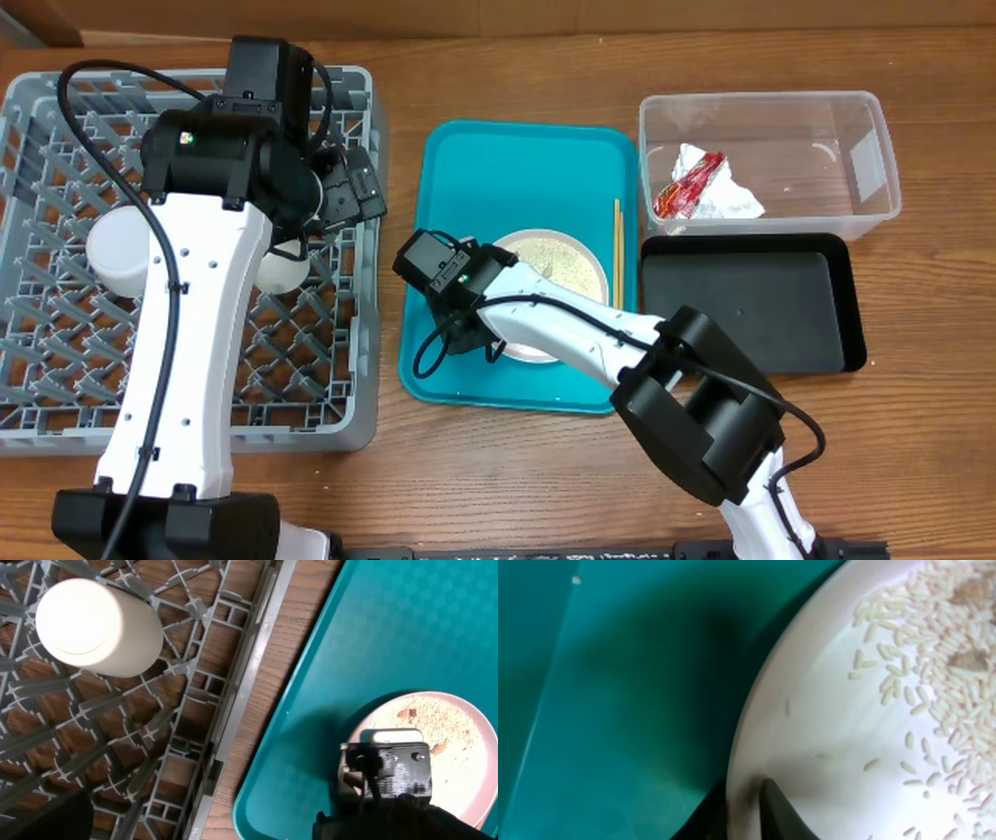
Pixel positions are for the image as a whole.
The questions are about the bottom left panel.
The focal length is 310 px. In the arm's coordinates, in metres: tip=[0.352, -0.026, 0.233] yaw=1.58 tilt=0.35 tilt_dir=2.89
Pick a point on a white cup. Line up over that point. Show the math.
White cup: at (92, 626)
Spot straight below the gripper: (223, 716)
Offset right in the picture: about -0.084 m
Offset up in the picture: about 0.065 m
Picture right, in the arm's axes = (cos(yaw), sin(yaw)) = (cos(1.58), sin(1.58)) = (-0.009, 1.000)
Picture up, in the arm's axes = (-sin(yaw), cos(yaw)) = (-1.000, -0.009)
Move = offset right * picture right + offset up * picture up = -0.084 * (-0.009, 1.000) + 0.065 * (-1.000, -0.009) = (-0.064, -0.085) m
Goal = tip + move = (0.352, -0.026) + (-0.064, -0.085) = (0.288, -0.111) m
Distance to move = sqrt((-0.064)^2 + (-0.085)^2) = 0.106 m
Already lined up (within 0.02 m)? 0.106 >= 0.02, so no
